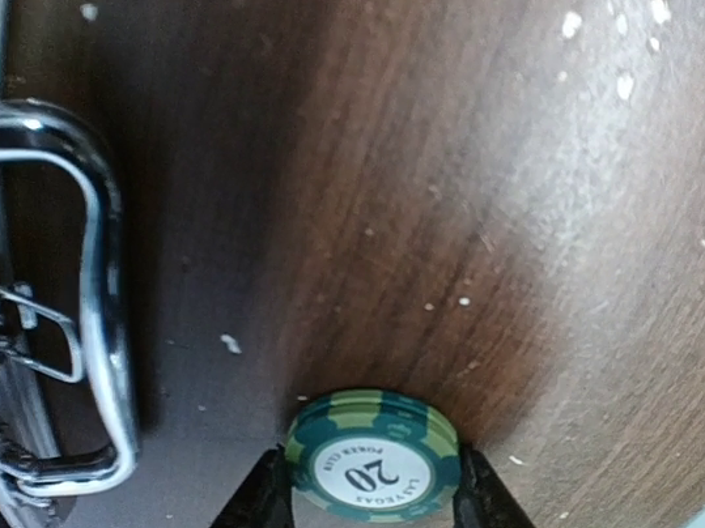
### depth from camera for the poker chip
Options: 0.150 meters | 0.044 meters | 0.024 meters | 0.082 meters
0.082 meters

